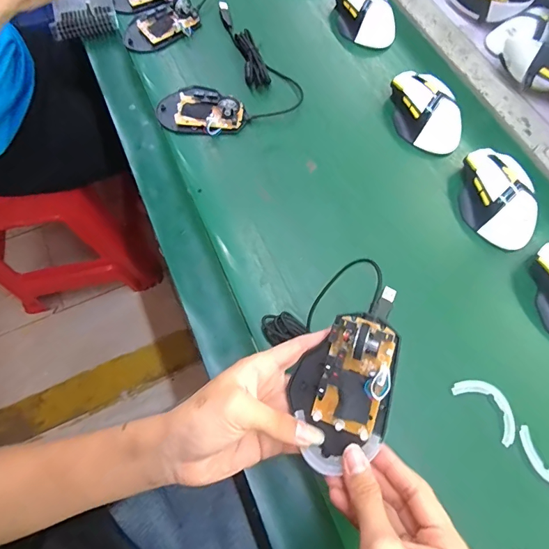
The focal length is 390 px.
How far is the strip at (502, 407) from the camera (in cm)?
36.1
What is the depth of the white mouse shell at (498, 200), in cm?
43.6
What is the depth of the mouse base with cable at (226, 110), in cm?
50.3
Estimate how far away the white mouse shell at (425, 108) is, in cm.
48.3
